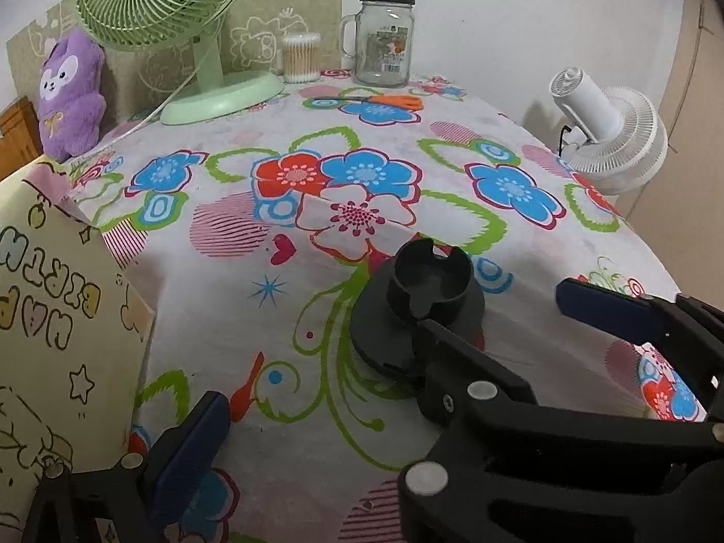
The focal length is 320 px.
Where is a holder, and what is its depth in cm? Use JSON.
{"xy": [423, 296], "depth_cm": 13.2}
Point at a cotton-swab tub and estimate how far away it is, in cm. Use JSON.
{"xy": [302, 56], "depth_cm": 33.9}
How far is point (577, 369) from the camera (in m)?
0.123
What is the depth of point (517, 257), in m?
0.164
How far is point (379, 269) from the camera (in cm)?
14.8
